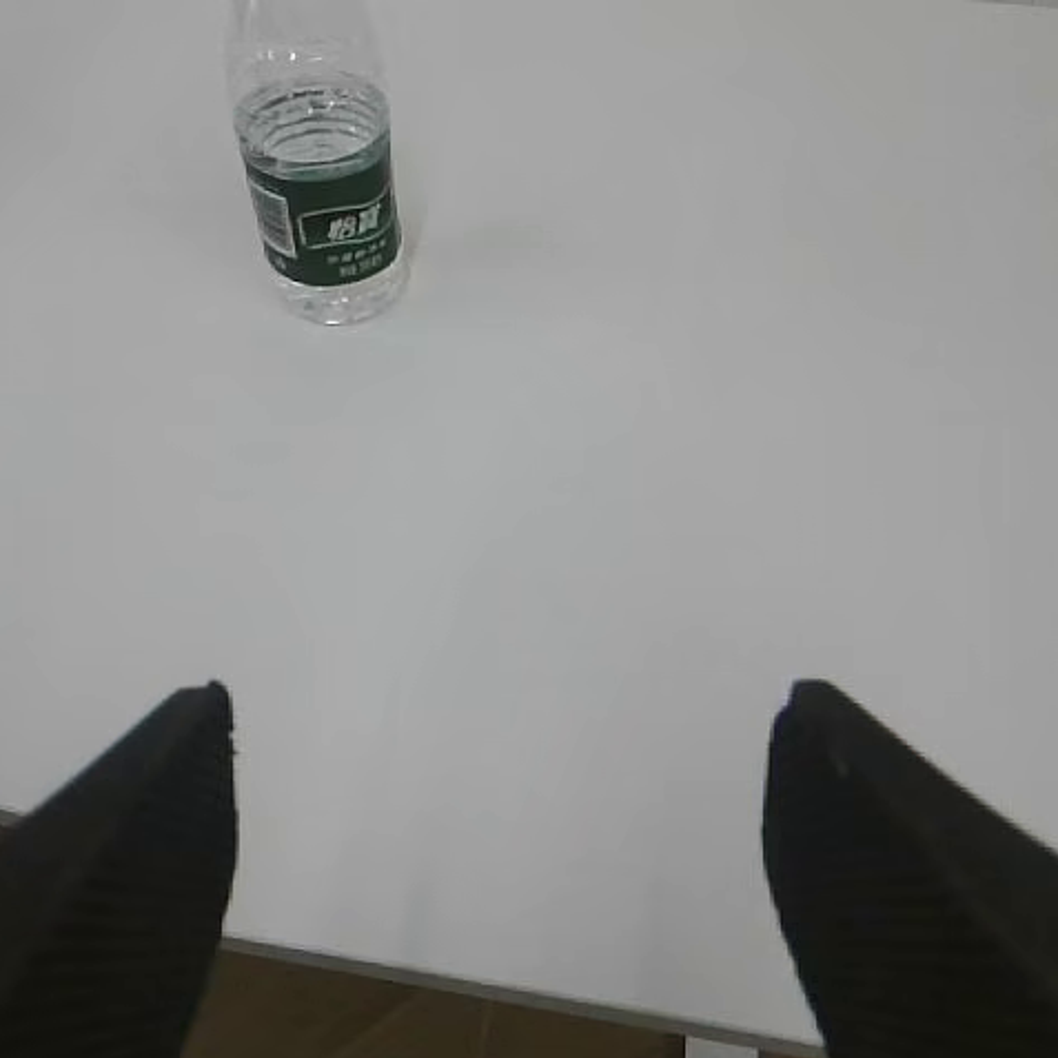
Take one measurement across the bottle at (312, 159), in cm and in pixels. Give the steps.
Real size ≈ 5.8 cm
Endpoints: (243, 167), (391, 152)
Apparent size = sqrt((391 - 243)^2 + (167 - 152)^2) = 149 px
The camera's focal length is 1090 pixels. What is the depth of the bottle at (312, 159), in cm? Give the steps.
Distance = focal length * real size / apparent size = 1090 * 5.8 / 149 = 42.4 cm
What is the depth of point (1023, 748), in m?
0.361
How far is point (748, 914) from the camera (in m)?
0.326
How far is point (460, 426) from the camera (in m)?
0.443
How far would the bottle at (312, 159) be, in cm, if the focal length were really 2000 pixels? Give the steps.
Distance = focal length * real size / apparent size = 2000 * 5.8 / 149 = 77.9 cm
